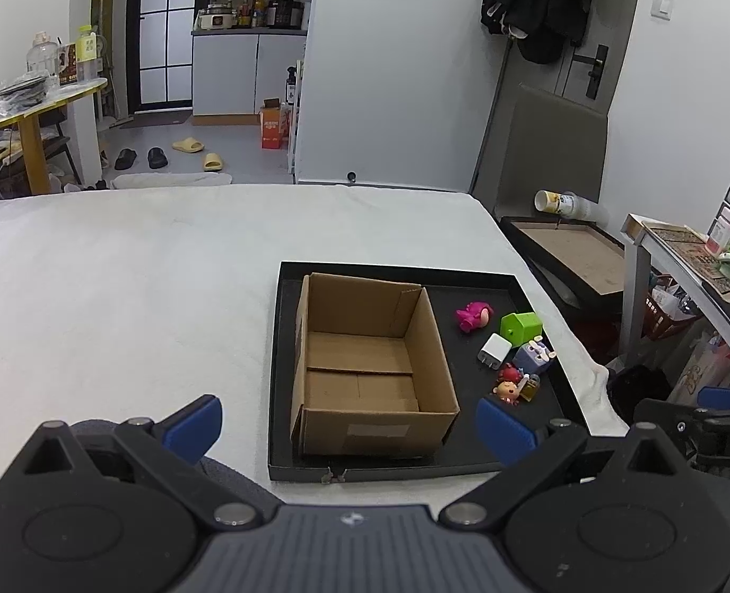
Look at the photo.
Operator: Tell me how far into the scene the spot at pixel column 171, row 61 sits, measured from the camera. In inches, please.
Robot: ~95.8 inches.
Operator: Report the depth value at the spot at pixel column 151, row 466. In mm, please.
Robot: ~68 millimetres.
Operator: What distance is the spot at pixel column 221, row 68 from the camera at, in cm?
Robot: ~222.6 centimetres.
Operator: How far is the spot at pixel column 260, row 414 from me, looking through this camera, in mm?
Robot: ~411 millimetres.
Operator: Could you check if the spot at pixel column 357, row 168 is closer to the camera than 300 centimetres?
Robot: Yes.
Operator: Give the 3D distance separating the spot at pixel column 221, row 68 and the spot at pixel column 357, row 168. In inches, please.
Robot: ~54.4 inches.
